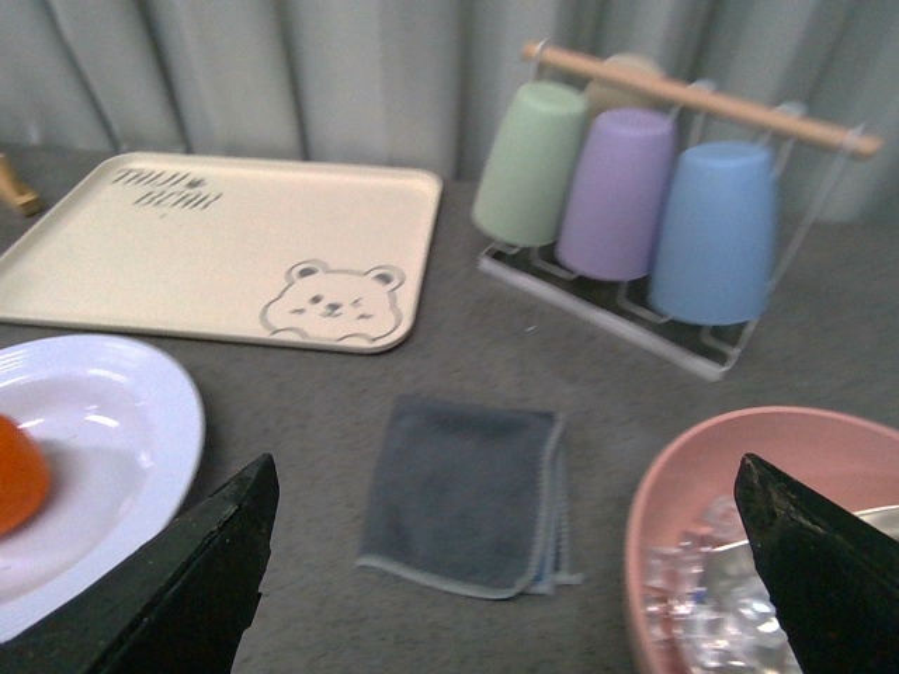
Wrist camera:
Operator: If a cover slid in from the right edge of the image, would the orange at (23, 466) be hidden before or after the purple cup?
A. after
B. before
Robot: A
Operator: Scanning the picture left to right like English text, which would you reach first, the orange at (23, 466) or the purple cup?
A. the purple cup
B. the orange
Robot: B
